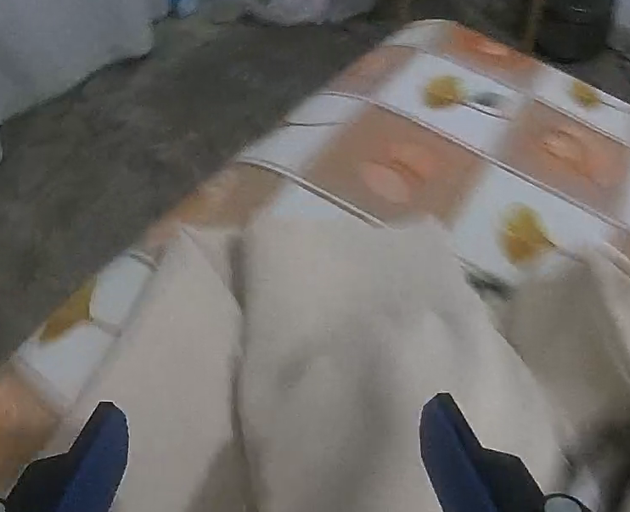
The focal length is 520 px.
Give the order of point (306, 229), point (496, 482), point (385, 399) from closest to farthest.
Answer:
point (496, 482) → point (385, 399) → point (306, 229)

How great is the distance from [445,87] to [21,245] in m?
0.907

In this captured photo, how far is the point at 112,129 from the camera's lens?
3.831 ft

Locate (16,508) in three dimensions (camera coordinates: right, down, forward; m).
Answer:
(-0.050, 0.043, 0.071)

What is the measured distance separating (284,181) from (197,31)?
1316 mm

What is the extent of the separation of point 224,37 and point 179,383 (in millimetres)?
1369

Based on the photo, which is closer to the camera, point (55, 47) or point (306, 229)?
point (306, 229)

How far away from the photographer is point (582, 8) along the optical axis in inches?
46.92

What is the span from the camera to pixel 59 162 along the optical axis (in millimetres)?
1106

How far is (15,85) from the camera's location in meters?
1.141

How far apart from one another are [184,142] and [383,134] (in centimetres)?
85.4

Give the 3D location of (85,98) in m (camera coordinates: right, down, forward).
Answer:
(-0.604, -0.427, 1.261)

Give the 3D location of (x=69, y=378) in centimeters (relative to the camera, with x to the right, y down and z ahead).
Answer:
(-12.8, 6.3, 24.7)

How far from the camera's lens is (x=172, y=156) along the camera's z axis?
1094 millimetres

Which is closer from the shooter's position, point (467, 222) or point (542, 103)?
point (467, 222)

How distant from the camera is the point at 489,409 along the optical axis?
0.203 metres

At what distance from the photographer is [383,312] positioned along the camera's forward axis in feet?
0.794

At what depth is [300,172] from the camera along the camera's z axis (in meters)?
0.334

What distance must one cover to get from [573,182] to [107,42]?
1330mm

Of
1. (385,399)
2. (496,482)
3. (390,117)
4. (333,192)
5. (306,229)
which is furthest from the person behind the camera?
(390,117)

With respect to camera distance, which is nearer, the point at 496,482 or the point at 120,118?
the point at 496,482

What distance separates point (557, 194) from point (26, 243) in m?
0.982

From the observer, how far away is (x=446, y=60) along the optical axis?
416 millimetres
